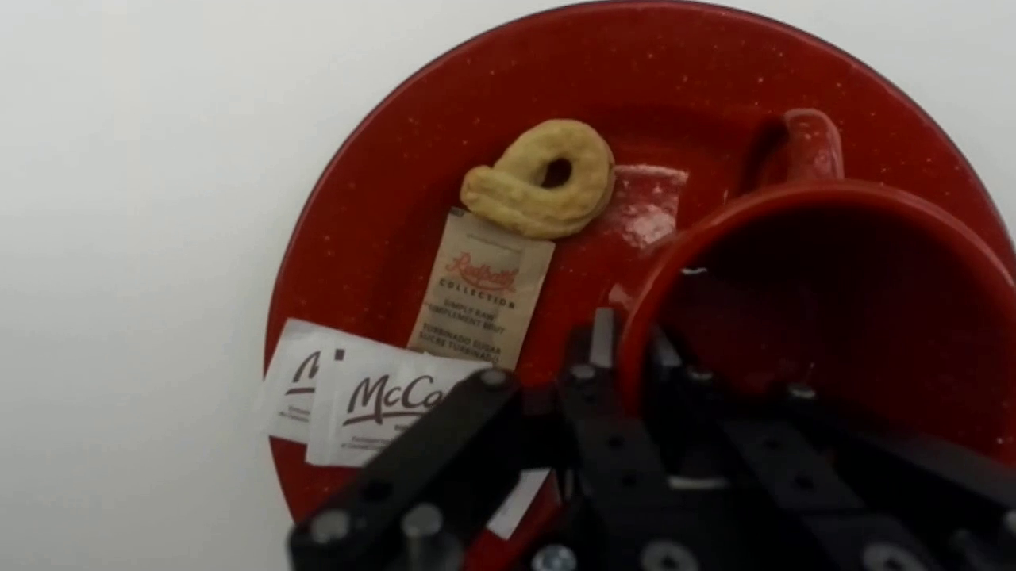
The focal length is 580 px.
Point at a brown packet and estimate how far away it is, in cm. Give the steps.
Pixel: (492, 264)
Opposite edges: (462, 357), (502, 228)
Apparent size = √((502 − 462)² + (357 − 228)²) = 135 px
True size ≈ 5.2 cm
Depth = focal length × true size ÷ apparent size = 580 × 5.2 ÷ 135 = 22.3 cm
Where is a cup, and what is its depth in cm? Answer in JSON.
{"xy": [830, 288], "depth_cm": 19.1}
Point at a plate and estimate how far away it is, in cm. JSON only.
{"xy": [679, 74], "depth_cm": 20.8}
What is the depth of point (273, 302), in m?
0.214
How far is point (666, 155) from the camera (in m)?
0.220
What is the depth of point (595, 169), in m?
0.211
